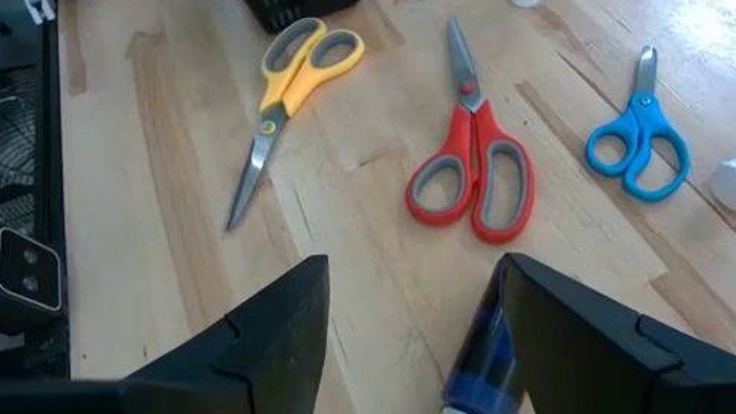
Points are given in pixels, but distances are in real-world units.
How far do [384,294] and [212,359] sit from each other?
0.692 feet

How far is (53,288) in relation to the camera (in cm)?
28.5

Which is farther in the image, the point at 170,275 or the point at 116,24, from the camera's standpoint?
the point at 116,24

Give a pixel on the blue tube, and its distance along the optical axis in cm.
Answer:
(483, 381), 20.9 cm

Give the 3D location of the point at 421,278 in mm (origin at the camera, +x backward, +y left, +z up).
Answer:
(-271, -30, -39)

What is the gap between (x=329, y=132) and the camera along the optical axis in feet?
1.108

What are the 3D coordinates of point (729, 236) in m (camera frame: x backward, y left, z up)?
(-0.254, -0.194, -0.016)

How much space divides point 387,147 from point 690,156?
0.183 m

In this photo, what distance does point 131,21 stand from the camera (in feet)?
1.468

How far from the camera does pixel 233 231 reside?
1.008 feet

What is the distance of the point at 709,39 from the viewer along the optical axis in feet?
1.073

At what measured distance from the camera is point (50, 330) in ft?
0.936

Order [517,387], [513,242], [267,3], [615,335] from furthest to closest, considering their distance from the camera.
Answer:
1. [267,3]
2. [513,242]
3. [517,387]
4. [615,335]

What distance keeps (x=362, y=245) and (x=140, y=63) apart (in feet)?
0.875

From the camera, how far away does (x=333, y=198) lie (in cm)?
30.8

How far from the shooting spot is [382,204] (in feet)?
0.986

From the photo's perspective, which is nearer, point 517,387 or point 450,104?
point 517,387

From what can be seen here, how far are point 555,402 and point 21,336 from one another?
0.311 m
